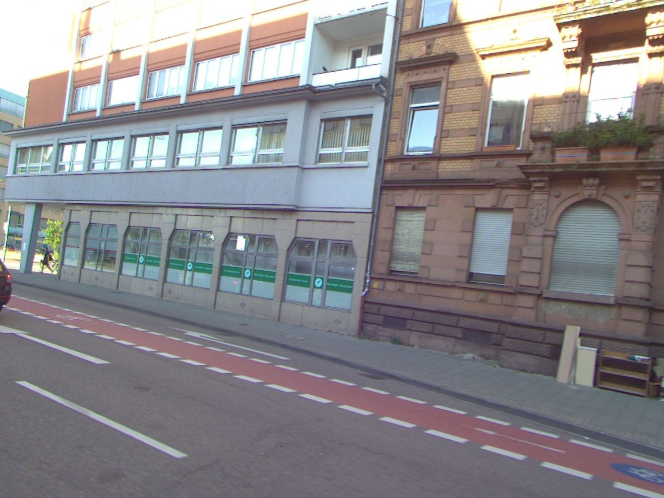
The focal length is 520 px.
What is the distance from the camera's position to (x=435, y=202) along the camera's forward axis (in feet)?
51.9

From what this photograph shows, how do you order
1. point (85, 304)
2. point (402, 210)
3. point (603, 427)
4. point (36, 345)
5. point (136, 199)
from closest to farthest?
1. point (603, 427)
2. point (36, 345)
3. point (402, 210)
4. point (85, 304)
5. point (136, 199)

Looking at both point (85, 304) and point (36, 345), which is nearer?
point (36, 345)

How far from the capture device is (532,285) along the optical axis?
41.9ft

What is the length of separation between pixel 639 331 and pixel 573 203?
10.5 ft

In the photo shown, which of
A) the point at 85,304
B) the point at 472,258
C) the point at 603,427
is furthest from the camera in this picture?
the point at 85,304

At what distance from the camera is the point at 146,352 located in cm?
969

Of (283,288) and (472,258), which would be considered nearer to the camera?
(472,258)

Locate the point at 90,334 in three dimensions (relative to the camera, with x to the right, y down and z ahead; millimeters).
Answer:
(-5268, 1799, 11071)

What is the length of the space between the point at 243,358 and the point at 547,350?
23.4ft

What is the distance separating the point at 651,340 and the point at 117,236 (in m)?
22.5

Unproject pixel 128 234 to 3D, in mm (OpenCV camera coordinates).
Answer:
(-9738, -654, 24637)

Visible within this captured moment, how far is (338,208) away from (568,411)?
33.8ft

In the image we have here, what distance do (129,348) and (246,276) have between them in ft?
32.5

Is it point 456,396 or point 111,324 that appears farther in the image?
point 111,324

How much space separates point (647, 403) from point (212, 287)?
15.3 meters

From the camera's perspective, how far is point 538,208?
511 inches

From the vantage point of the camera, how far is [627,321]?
11.5m

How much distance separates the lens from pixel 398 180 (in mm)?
16480

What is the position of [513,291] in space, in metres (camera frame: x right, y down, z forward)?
(4.90, 1.10, 13.92)

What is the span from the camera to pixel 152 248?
24.2 meters

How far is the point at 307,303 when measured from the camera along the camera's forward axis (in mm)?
18098

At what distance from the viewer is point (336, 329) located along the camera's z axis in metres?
17.2
